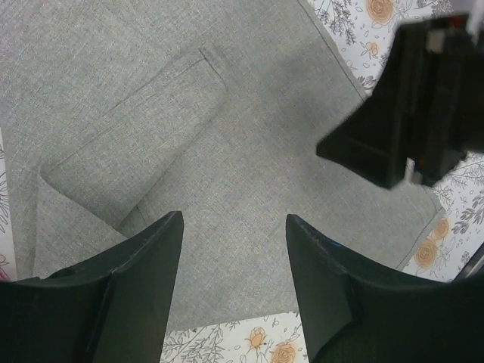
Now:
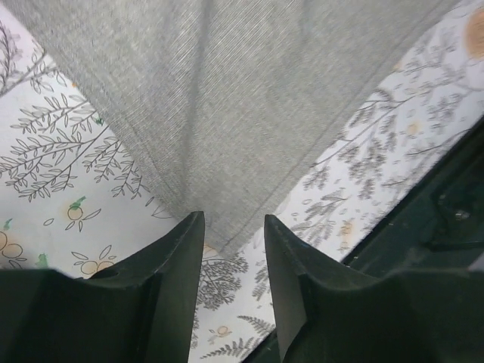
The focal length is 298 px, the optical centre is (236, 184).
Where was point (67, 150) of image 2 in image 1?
[174, 349]
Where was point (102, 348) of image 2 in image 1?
on the gripper
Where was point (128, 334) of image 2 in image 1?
on the gripper
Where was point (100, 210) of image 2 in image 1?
out of view
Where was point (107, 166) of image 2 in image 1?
[194, 358]
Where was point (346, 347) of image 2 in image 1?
on the gripper
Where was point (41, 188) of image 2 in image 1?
out of view
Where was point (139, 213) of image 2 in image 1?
out of view
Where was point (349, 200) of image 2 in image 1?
out of view
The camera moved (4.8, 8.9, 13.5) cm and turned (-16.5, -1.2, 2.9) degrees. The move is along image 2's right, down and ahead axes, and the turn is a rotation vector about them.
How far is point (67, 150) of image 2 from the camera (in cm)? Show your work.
Same point in image 1: (174, 349)
Lens distortion: small
Corrected for the turn = (174, 349) rotated by (16.5, 1.2, -2.9) degrees = (192, 252)
Shift in x = 192 - 67 = 125 px
Pixels from centre = 192 - 236 = -44 px
Depth = (focal length × move right - pixels from centre × move ahead) / shift = (298 × 4.8 - (-44) × 13.5) / 125 = (1430.4 - (-594)) / 125 = 2024.4 / 125 = 16.2 cm
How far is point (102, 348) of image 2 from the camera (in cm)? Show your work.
Same point in image 1: it moves with the camera, so can't triangulate
Depth ≈ 4.7 cm
